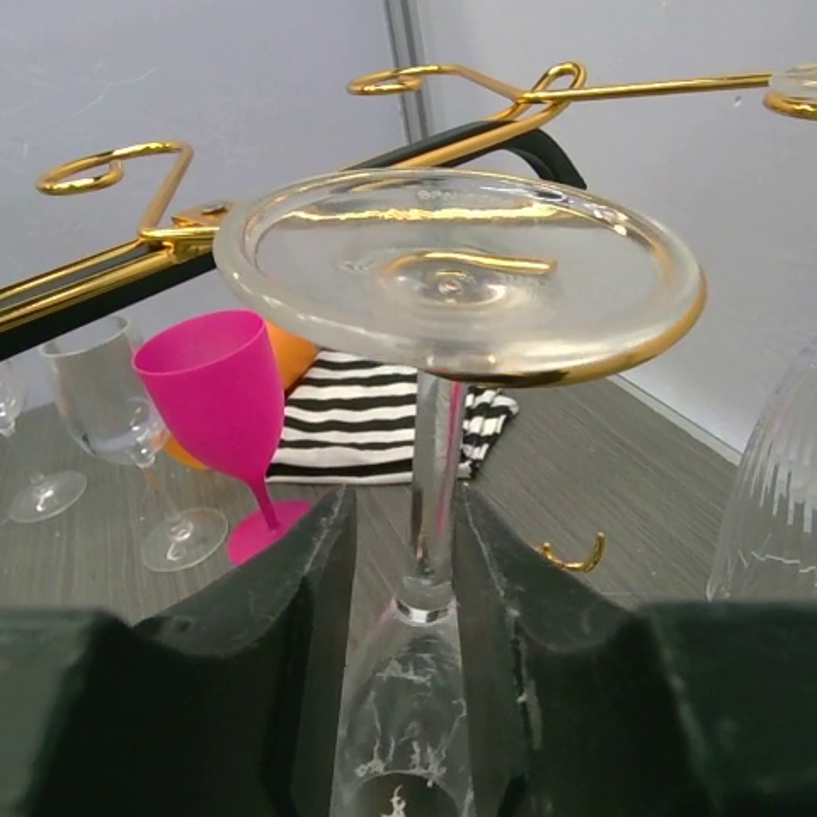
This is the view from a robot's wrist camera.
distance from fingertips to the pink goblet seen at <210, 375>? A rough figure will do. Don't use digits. twenty-six centimetres
